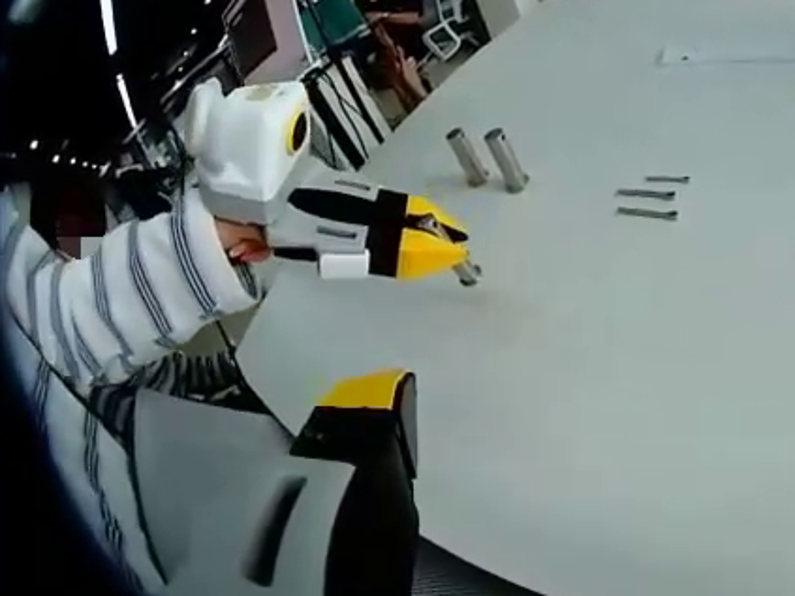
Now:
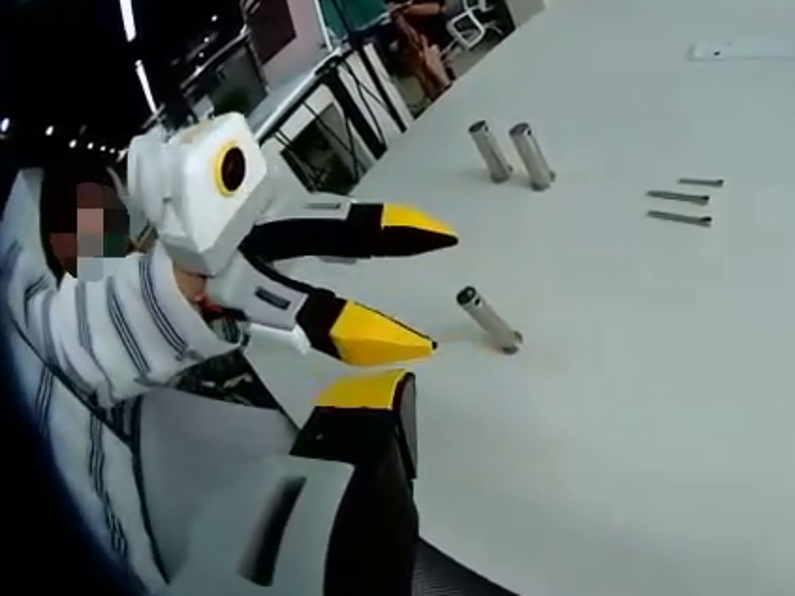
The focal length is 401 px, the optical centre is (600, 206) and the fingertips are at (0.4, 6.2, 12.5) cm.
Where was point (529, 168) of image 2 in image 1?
[503, 171]
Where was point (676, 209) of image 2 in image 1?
[643, 205]
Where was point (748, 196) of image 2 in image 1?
[717, 194]
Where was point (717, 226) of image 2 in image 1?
[683, 220]
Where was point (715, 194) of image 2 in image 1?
[681, 189]
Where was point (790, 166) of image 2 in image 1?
[755, 162]
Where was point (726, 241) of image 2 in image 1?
[694, 237]
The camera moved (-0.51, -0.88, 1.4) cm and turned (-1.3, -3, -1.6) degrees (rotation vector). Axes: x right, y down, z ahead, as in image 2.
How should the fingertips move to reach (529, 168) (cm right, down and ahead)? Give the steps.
Same point in image 1: (503, 171)
Lens distortion: small
With the camera's turn undone = (503, 171) rotated by (1.3, 3, 1.6) degrees = (526, 160)
Parallax in y = 160 - 168 = -8 px, too small to triangulate
Depth by eye ≈ 36.6 cm
Right of the camera ≈ -6.7 cm
Down from the camera ≈ -3.6 cm
From the fingertips = (right, down, depth) - fingertips = (-6.7, -3.6, 36.6) - (0.4, 6.2, 12.5) = (-7.1, -9.8, 24.1) cm
Is that point where the fingertips would close? no
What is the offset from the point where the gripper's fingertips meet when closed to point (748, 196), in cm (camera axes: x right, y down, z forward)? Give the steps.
Same point in image 1: (717, 194)
Lens distortion: small
With the camera's turn undone = (717, 194) rotated by (1.3, 3, 1.6) degrees = (741, 188)
Parallax in y = 188 - 196 = -8 px, too small to triangulate
Depth by eye ≈ 30.2 cm
Right of the camera ≈ 11.7 cm
Down from the camera ≈ -0.8 cm
From the fingertips = (right, down, depth) - fingertips = (11.7, -0.8, 30.2) - (0.4, 6.2, 12.5) = (11.3, -7.0, 17.7) cm
Is that point where the fingertips would close? no
